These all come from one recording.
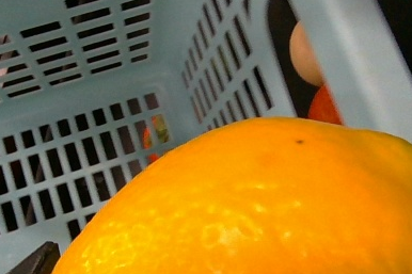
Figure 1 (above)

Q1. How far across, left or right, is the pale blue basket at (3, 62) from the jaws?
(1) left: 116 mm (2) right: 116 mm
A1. (1) left: 116 mm

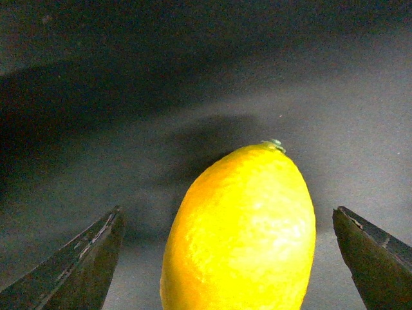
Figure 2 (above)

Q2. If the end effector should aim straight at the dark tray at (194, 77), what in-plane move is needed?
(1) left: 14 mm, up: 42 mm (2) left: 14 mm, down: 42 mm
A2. (1) left: 14 mm, up: 42 mm

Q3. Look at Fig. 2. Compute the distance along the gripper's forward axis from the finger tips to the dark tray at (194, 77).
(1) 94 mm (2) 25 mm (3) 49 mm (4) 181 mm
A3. (3) 49 mm

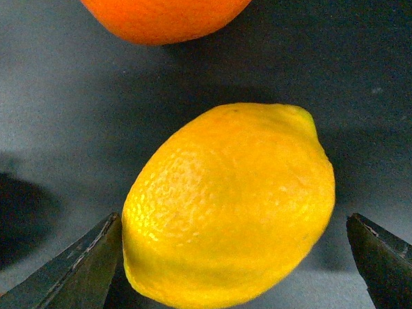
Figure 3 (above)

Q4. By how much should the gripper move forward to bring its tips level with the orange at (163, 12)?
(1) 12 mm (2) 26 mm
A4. (2) 26 mm

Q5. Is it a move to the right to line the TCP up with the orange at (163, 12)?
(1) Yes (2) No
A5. (2) No

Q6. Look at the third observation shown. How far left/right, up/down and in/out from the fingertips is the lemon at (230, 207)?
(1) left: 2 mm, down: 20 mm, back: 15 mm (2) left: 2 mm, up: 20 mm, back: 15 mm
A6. (2) left: 2 mm, up: 20 mm, back: 15 mm

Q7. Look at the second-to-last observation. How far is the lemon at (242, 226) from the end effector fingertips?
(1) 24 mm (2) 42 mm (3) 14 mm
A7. (1) 24 mm

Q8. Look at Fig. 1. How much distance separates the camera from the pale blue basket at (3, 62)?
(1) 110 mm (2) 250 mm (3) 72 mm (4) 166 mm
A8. (2) 250 mm

